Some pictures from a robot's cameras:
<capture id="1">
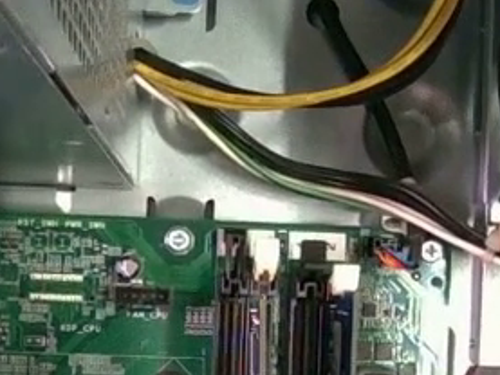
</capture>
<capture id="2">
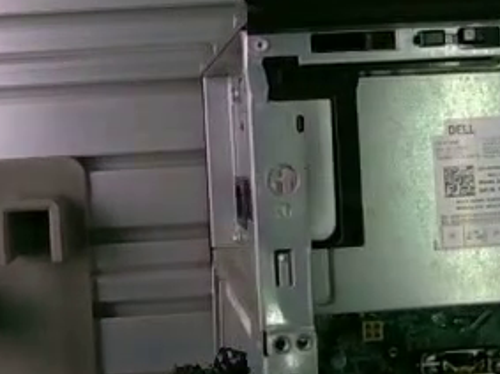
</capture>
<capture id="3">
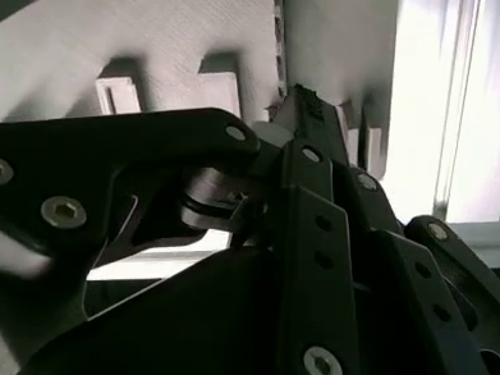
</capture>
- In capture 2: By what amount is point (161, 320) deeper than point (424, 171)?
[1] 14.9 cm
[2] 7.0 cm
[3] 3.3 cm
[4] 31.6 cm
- 1
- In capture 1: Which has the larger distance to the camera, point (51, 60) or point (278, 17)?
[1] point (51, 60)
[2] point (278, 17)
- 2
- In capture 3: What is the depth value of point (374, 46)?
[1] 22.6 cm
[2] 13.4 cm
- 1
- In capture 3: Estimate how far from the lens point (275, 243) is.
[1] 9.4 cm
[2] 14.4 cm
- 1
